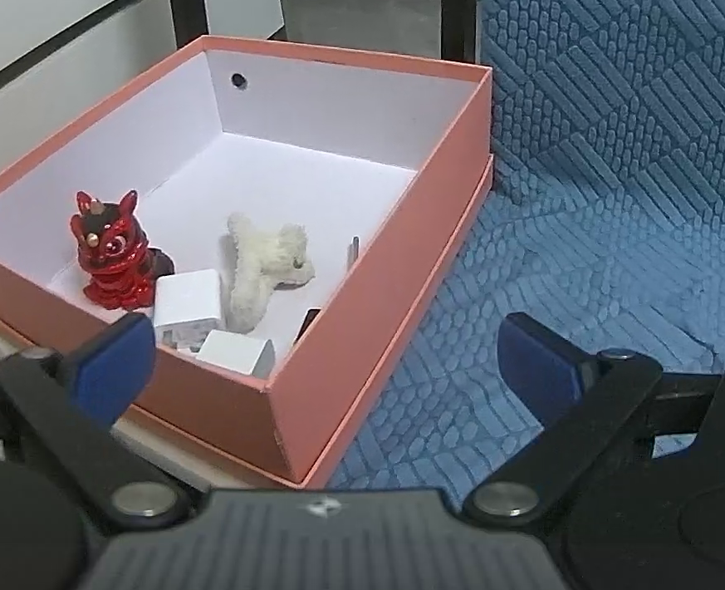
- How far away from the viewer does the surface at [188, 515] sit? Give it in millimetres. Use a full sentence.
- In camera coordinates, the surface at [188, 515] has a depth of 61 mm.
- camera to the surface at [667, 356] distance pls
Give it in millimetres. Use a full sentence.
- The range from the camera to the surface at [667, 356] is 404 mm.
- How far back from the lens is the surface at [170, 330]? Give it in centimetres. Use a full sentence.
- Relative to the camera, the surface at [170, 330] sits at a depth of 42.7 cm.
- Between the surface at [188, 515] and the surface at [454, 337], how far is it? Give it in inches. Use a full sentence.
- The distance separating the surface at [454, 337] and the surface at [188, 515] is roughly 15.4 in.
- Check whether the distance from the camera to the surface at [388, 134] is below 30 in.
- Yes
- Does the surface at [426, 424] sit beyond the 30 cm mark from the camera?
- Yes
